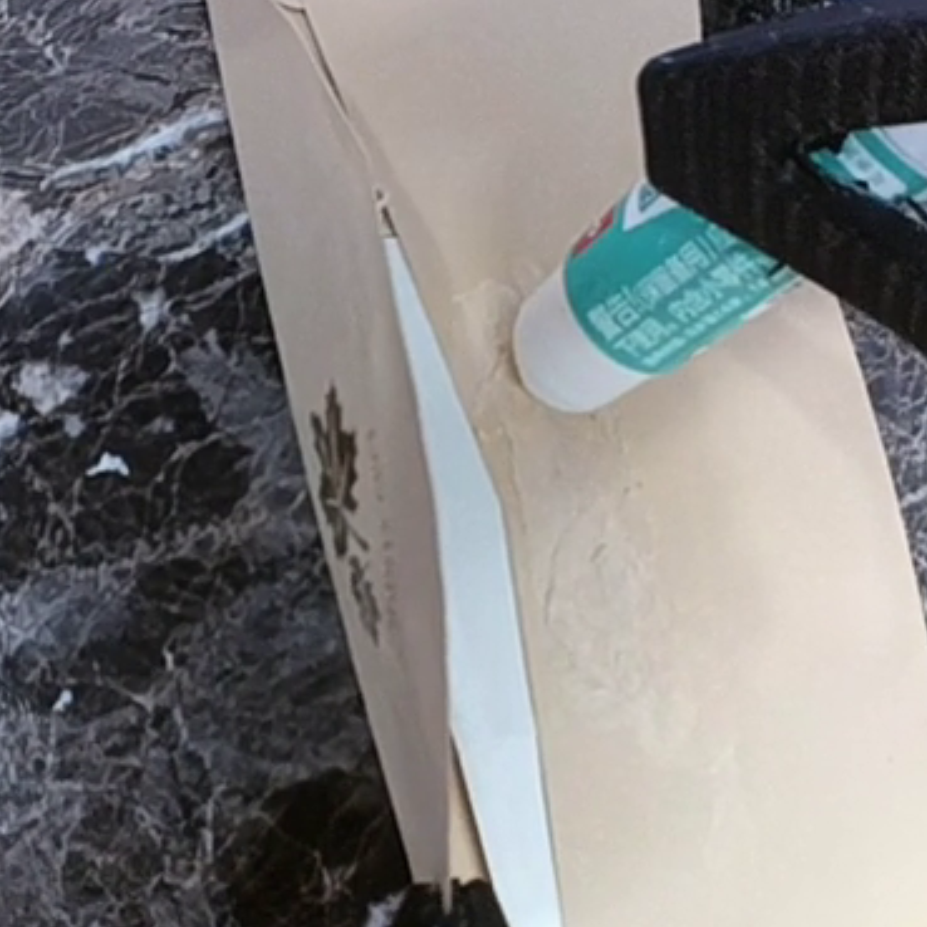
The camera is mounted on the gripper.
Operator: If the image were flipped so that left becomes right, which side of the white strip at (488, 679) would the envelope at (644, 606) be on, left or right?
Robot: left
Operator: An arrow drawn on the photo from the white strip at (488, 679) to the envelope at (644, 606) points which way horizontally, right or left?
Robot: right
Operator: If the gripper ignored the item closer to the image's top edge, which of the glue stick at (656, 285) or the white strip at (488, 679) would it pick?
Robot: the white strip
